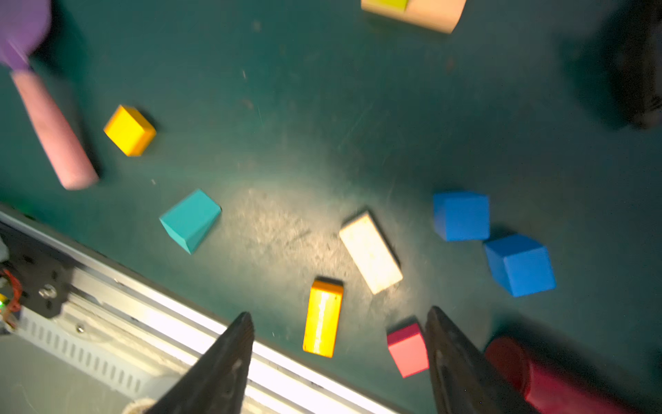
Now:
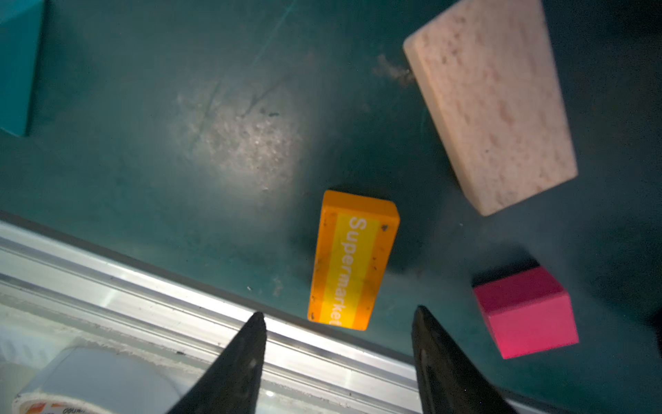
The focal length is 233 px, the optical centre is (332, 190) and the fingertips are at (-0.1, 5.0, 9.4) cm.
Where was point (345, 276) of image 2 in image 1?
[320, 323]
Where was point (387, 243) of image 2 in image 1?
[337, 306]
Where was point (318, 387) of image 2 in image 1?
out of view
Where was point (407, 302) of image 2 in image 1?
[356, 344]
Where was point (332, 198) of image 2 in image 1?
[315, 284]
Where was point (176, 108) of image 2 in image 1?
[256, 244]
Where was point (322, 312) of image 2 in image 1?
[310, 344]
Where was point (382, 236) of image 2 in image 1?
[335, 302]
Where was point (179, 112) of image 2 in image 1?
[257, 246]
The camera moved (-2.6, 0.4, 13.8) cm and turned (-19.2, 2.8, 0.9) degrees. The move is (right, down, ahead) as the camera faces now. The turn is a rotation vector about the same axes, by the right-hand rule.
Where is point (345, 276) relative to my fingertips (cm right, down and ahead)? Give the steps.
Match in image 1: (320, 323)
Lens distortion: small, but non-square pixels can throw off triangulation
Depth by eye ≈ 9.5 cm
Right of the camera ≈ 0.5 cm
Down from the camera ≈ 3.3 cm
From the fingertips = (right, down, depth) - fingertips = (0.5, 3.3, 9.5) - (-0.1, 5.0, 9.4) = (0.6, -1.7, 0.1) cm
Would closing now pinch that exact spot? maybe
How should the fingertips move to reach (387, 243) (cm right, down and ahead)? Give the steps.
Match in image 1: (337, 306)
Lens distortion: small
Without the rotation = (337, 306) rotated by (19.2, -2.8, -0.9) degrees = (327, 220)
Shift in x = 327 - 387 = -60 px
Pixels from centre = 327 - 332 = -5 px
Depth = (focal length × move right - pixels from centre × move ahead) / shift = (233 × (-2.6) - (-5) × 13.8) / (-60) = (-605.8 - (-69)) / (-60) = -536.8 / (-60) = 8.9 cm
Right of the camera = (x - centre x) × depth / focal length = (387 - 332) × 8.9 / 233 = 2.1 cm
Down from the camera = (y - centre y) × depth / focal length = (243 - 190) × 8.9 / 233 = 2.0 cm
From the fingertips = (right, down, depth) - fingertips = (2.1, 2.0, 8.9) - (-0.1, 5.0, 9.4) = (2.2, -3.0, -0.5) cm
Would closing now pinch that exact spot? no
